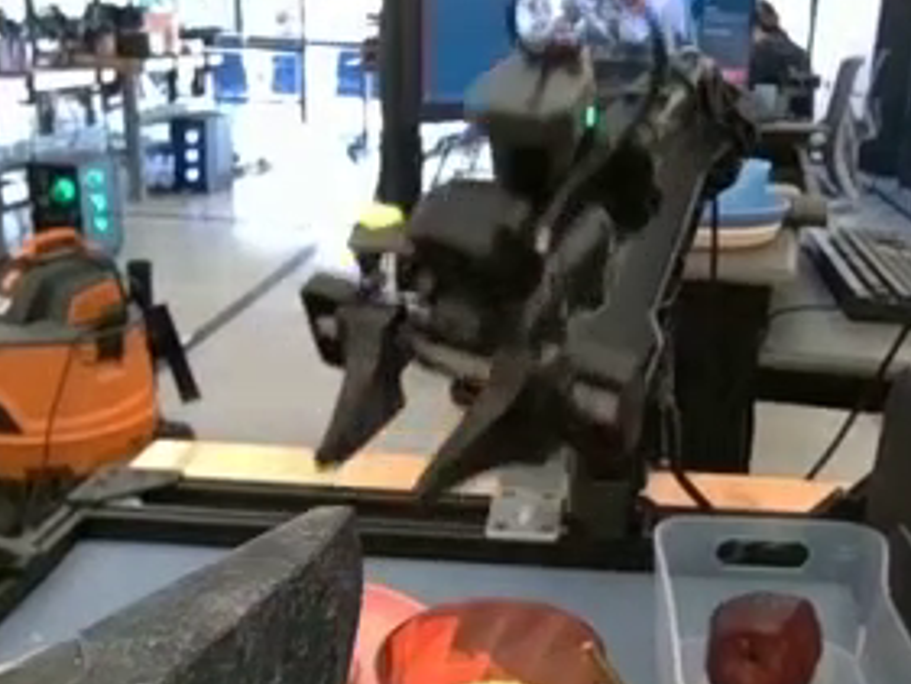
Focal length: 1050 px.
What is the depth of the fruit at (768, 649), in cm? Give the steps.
True size ≈ 6.3 cm
Endpoints: (708, 649), (821, 649)
Size in pixels = 821 - 708 = 113 px
Distance = focal length × true size / size in pixels = 1050 × 6.3 / 113 = 58.5 cm
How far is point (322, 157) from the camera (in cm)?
524.1
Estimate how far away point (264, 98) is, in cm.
516.0
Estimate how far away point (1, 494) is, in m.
2.546
